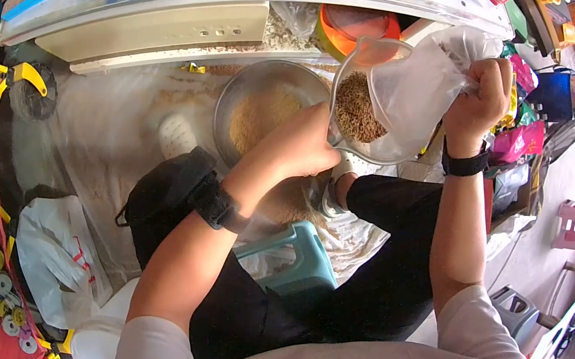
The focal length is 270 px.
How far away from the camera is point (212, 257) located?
266 millimetres

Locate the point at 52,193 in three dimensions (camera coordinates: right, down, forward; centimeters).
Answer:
(-81.1, 8.2, 67.6)

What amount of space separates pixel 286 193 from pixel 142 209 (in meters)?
0.532

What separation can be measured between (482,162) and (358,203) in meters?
0.402

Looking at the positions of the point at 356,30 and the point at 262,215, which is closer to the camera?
the point at 356,30

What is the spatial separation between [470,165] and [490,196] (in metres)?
0.715

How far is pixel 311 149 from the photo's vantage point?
0.907 ft

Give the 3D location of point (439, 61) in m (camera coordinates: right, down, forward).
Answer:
(0.164, -0.116, 0.229)

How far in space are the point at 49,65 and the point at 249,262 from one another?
3.232 ft

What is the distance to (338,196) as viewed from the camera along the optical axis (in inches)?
29.84

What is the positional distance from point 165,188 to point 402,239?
39.3cm

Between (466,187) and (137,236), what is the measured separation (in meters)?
0.413

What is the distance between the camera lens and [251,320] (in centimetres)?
39.6

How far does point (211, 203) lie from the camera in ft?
0.836

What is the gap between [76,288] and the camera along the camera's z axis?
578 millimetres

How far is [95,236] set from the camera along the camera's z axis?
71.0 centimetres

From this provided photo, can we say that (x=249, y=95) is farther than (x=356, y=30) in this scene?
Yes

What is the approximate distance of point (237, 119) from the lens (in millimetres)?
765

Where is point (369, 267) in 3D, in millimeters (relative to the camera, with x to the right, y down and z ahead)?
(152, 164, 462)

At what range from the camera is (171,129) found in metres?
0.702
